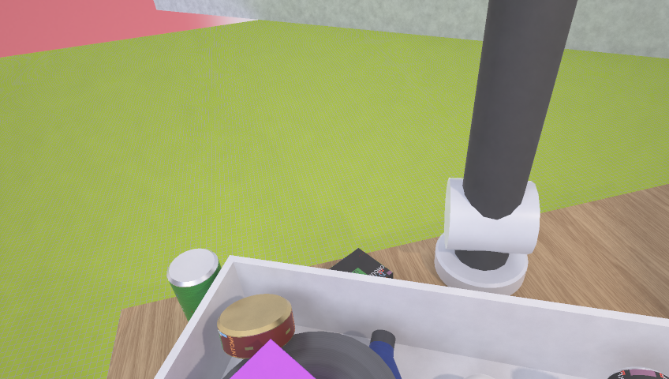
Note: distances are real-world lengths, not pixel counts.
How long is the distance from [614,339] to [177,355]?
468 millimetres

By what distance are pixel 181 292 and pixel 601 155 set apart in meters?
2.052

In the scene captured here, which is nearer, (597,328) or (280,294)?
(597,328)

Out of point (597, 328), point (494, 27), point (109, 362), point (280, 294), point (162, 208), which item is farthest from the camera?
point (162, 208)

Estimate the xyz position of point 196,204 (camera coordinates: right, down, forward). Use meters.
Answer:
(-0.629, 0.070, 1.913)

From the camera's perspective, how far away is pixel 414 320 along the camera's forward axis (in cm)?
52.4

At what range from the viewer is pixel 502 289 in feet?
1.947

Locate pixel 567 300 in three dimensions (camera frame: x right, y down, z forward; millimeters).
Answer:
(332, 158, 599)

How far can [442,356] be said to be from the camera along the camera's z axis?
54.4 cm

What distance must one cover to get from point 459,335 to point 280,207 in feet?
4.566

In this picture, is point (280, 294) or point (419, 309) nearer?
point (419, 309)

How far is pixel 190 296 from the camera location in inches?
20.95

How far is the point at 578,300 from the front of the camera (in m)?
0.598

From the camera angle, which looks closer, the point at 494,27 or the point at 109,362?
the point at 494,27

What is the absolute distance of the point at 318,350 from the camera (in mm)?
465

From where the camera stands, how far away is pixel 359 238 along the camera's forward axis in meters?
1.654

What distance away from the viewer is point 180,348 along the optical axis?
45.0 centimetres

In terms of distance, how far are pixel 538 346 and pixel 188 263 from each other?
1.445 feet

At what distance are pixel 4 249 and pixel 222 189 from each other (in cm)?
92.3

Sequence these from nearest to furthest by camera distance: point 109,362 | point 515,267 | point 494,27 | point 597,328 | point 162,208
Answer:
point 494,27 → point 597,328 → point 515,267 → point 109,362 → point 162,208

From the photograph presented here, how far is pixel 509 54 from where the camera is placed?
410 mm

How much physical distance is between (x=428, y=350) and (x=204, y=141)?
2.067 meters

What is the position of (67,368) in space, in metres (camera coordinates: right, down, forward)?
(-0.827, 0.553, 1.303)
